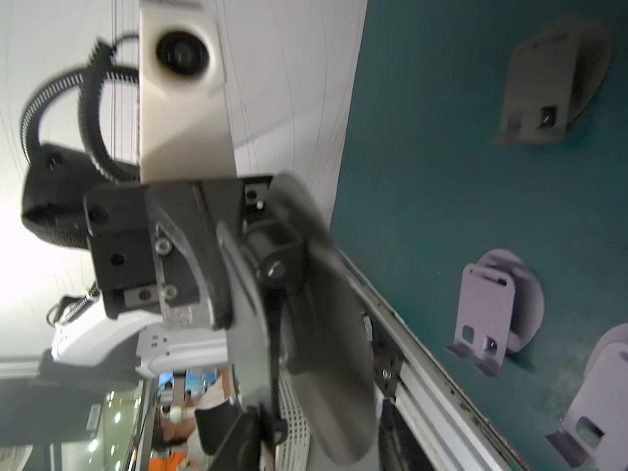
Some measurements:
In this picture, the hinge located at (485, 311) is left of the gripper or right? right
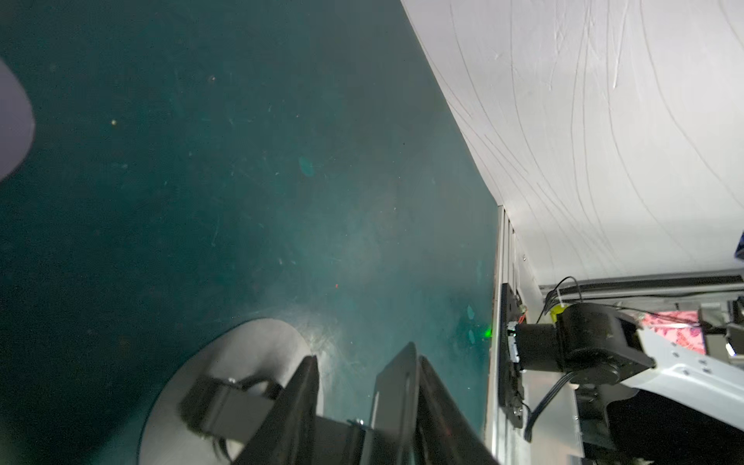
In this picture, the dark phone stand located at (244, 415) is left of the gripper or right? left
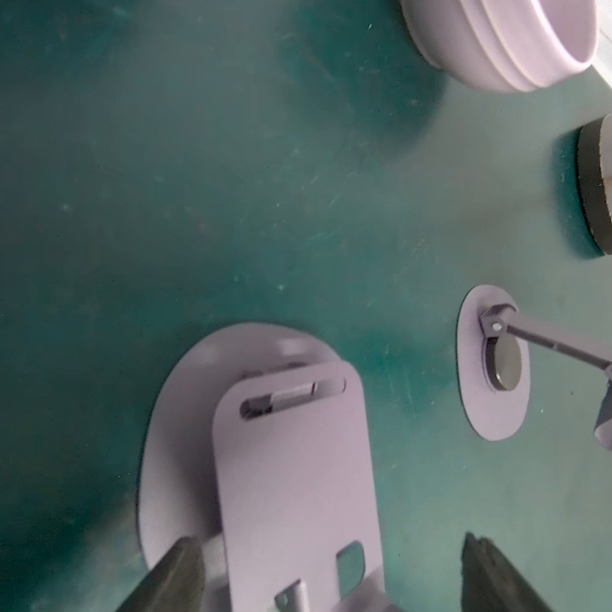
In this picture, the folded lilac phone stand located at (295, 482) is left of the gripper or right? left
